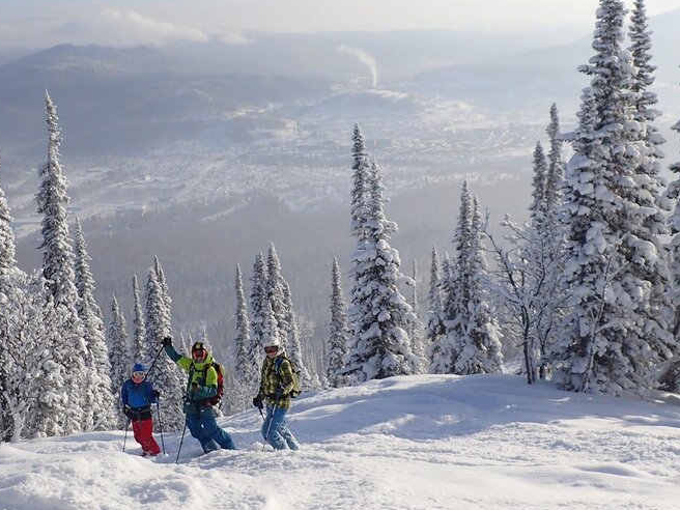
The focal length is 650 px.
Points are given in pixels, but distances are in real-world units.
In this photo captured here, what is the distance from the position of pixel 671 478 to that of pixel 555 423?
6607mm

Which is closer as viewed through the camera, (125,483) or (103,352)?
(125,483)

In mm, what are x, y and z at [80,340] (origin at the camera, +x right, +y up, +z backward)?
(-14209, -4707, -34117)

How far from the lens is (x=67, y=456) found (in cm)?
867

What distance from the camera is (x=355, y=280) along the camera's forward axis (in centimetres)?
3377

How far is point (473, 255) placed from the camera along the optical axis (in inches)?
1482

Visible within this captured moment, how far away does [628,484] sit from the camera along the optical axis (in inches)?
374

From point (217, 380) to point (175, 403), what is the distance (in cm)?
4449

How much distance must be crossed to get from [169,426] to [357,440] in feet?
143

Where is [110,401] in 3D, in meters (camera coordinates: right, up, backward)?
(-16.57, -10.59, -45.36)

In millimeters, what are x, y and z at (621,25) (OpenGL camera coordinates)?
(9758, 8118, -24287)

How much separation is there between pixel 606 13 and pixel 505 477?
19605 millimetres

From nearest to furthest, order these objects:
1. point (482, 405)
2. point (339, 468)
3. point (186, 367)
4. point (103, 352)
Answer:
point (339, 468)
point (186, 367)
point (482, 405)
point (103, 352)

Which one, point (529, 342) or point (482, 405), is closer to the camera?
point (482, 405)

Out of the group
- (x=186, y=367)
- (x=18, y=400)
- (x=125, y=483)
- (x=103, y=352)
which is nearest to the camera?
(x=125, y=483)

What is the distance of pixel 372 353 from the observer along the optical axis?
33999 millimetres

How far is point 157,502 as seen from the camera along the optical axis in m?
7.48

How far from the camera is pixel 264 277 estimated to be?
58.9 metres

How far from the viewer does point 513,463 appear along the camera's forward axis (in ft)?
37.7

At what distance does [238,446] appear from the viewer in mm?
12926

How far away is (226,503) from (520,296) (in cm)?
1928

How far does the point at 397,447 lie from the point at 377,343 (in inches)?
827
